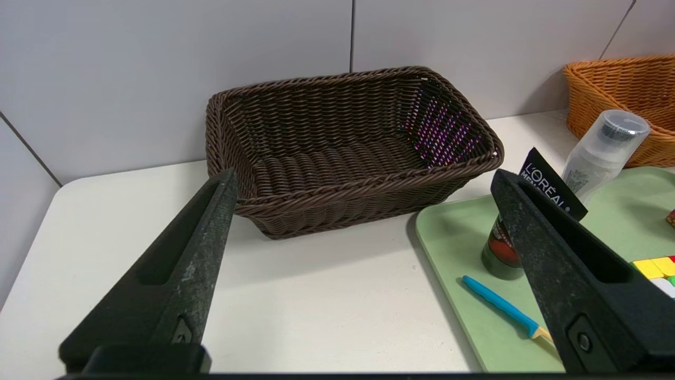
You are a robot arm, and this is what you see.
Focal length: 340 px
From the camera's view, to reach the brown basket at (352,148), which way must the green tray at (631,205) travel horizontally? left
Is the width of the brown basket at (352,148) shorter than 300 mm? True or false? True.
